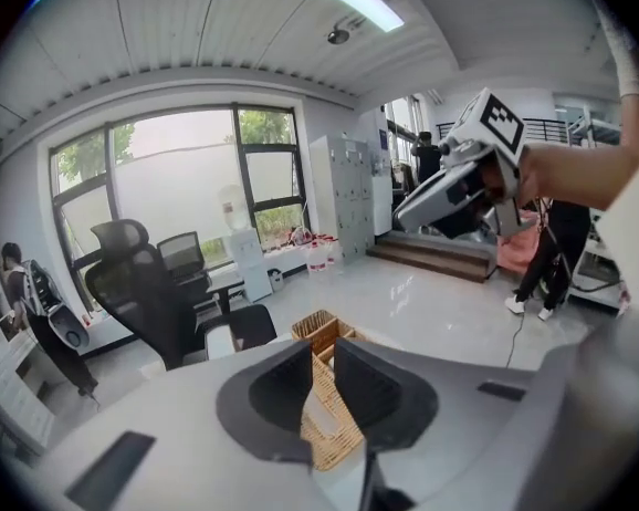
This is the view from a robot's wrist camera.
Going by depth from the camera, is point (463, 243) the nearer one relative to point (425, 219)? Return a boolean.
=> false
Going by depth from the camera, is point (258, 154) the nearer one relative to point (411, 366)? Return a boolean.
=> false
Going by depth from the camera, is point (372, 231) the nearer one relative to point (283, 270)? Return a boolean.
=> false
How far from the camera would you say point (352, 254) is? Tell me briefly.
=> Estimated at 8.8 feet.
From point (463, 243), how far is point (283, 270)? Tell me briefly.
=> Roughly 9.3 feet.
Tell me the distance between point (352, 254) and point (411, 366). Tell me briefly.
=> Just about 8.7 feet.
